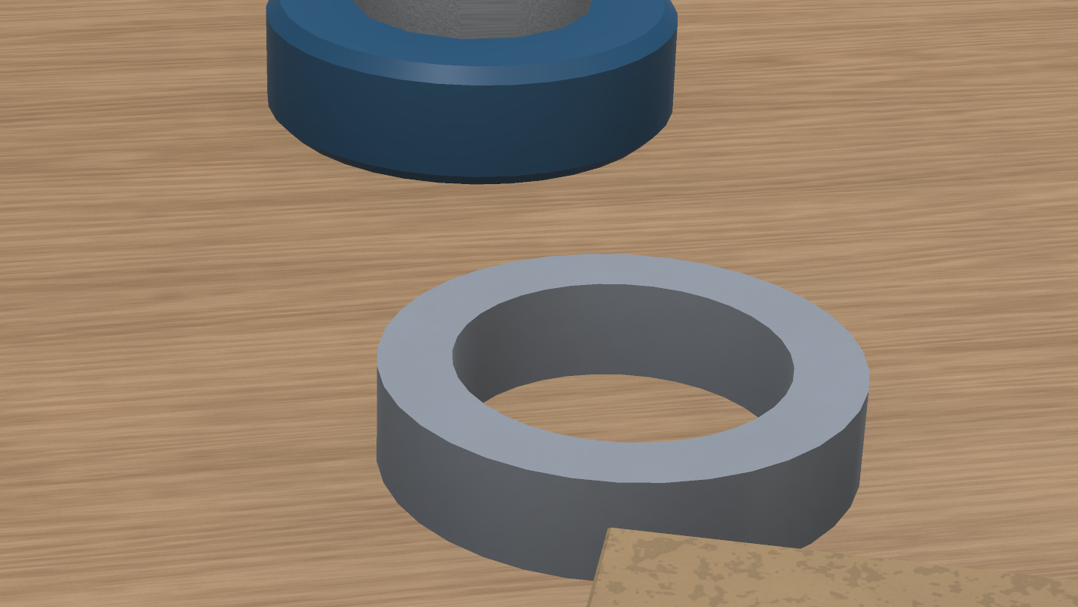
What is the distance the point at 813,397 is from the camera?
1.831 feet

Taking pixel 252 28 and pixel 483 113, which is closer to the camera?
pixel 483 113

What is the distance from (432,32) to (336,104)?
3.4 centimetres

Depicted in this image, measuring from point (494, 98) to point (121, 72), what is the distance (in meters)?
0.142

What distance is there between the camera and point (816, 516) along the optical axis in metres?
0.548

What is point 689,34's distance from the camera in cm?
82.8

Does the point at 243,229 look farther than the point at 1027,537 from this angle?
Yes

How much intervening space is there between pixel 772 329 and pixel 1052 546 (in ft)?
0.267

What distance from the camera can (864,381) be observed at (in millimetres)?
565

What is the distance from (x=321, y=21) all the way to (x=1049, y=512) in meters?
0.269

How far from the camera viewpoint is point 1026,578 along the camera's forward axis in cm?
48.2

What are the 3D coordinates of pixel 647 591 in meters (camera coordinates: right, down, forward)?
(0.020, 0.053, 0.475)

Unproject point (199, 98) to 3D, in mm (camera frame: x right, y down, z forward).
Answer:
(-101, -61, 766)

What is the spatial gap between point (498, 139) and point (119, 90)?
0.132m

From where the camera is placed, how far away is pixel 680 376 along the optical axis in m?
0.612

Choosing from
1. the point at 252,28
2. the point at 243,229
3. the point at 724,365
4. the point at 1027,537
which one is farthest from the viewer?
the point at 252,28

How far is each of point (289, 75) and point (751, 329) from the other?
0.629 feet

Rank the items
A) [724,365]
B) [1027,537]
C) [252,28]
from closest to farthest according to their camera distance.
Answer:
1. [1027,537]
2. [724,365]
3. [252,28]

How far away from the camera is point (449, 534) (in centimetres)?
54.5

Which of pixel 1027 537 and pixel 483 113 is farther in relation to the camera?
pixel 483 113

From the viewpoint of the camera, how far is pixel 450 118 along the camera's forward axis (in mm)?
702

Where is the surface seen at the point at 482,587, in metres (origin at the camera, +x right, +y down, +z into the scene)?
(-0.012, 0.058, 0.530)

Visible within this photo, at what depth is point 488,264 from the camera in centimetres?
66.9
